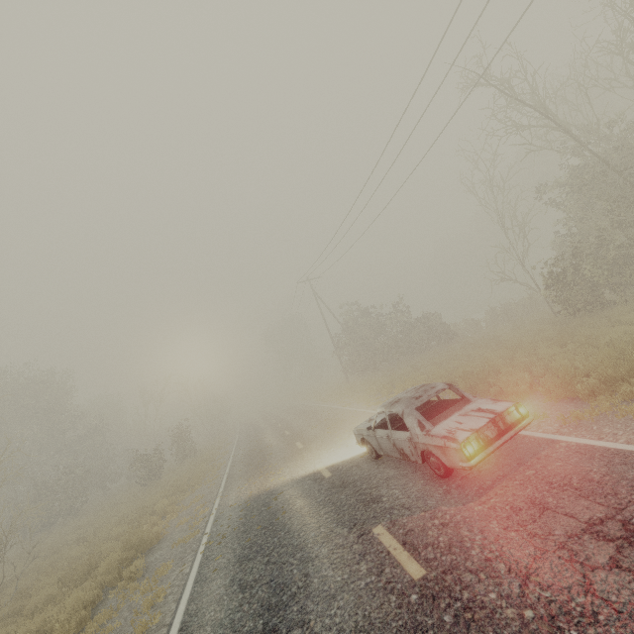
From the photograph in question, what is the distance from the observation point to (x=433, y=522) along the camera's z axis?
4785mm

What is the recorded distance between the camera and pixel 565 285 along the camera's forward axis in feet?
43.8

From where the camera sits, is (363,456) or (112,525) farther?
(112,525)

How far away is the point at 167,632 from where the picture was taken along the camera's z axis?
5398 mm

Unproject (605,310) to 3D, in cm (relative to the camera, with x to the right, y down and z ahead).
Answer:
(1154, -26, 1267)

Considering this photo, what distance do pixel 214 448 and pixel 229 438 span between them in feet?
19.0

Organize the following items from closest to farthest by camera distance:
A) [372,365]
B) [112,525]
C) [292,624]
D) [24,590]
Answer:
[292,624]
[24,590]
[112,525]
[372,365]

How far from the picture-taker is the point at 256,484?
36.7ft

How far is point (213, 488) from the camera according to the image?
14523 millimetres

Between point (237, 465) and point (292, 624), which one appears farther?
point (237, 465)

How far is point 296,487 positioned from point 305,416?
1344cm

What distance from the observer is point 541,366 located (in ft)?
33.6

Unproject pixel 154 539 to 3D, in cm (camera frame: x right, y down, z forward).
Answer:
(-543, 741, 1056)

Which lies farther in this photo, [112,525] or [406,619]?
[112,525]

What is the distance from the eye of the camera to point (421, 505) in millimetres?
5355

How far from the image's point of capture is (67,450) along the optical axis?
29438mm

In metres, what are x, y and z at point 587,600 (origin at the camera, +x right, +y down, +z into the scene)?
(2.40, 2.51, 2.80)

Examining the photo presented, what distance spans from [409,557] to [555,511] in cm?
194

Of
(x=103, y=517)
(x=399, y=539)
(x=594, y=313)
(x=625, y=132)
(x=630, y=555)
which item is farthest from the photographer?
(x=103, y=517)

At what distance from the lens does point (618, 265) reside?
13.4 meters

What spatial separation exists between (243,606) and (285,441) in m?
11.6
